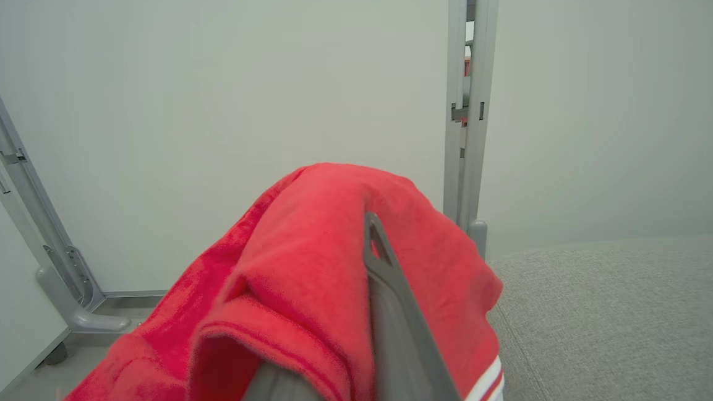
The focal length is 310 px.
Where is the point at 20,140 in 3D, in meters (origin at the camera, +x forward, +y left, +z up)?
(0.585, 0.728, 0.130)

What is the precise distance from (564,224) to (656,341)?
1.541 feet

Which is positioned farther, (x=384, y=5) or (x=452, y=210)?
(x=452, y=210)

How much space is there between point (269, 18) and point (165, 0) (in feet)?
0.609

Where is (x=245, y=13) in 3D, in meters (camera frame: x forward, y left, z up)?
(0.504, 0.192, 0.325)

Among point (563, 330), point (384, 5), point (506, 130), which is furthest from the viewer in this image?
point (506, 130)

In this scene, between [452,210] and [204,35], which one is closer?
[204,35]

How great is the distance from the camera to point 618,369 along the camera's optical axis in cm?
23.8

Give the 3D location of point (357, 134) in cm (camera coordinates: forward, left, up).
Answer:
(59.5, -0.3, 13.0)

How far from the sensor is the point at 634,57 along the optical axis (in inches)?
20.62

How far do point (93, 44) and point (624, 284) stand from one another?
2.866ft

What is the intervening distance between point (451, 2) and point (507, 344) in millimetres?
515

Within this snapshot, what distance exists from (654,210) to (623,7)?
0.420 m

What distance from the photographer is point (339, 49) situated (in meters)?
0.531

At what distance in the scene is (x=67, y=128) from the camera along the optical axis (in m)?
0.582

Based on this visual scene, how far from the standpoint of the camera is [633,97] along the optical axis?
1.813 ft

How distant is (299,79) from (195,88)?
7.95 inches

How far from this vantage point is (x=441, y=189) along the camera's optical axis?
0.644m

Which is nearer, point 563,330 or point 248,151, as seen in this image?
point 563,330

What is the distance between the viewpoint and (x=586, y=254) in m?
0.366

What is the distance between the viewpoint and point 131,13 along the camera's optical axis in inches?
19.57

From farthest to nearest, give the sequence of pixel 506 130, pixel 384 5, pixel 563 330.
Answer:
pixel 506 130 > pixel 384 5 > pixel 563 330

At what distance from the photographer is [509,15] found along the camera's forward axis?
1.656ft
